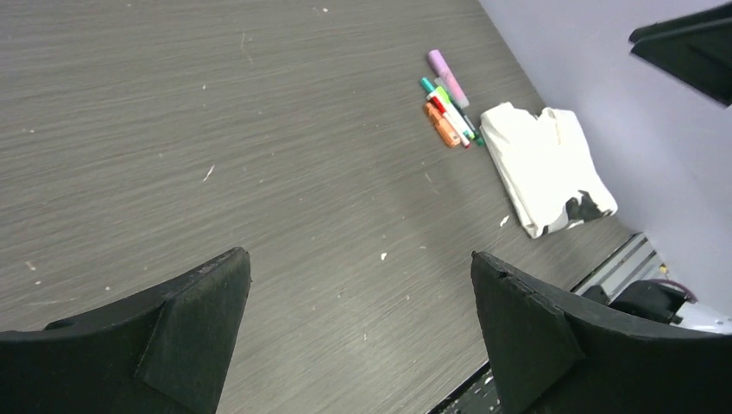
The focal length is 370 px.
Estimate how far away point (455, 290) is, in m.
0.521
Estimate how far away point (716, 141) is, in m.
0.602
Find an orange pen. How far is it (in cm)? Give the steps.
Location: (445, 131)
Opposite edges: (427, 102), (456, 145)
Size in pixels = √((456 - 427)² + (145 - 102)²) = 52 px
Actual size ≈ 8.6 cm
Depth = focal length · actual size / size in pixels = 370 · 8.6 / 52 = 61.2 cm
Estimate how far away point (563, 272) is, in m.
0.617
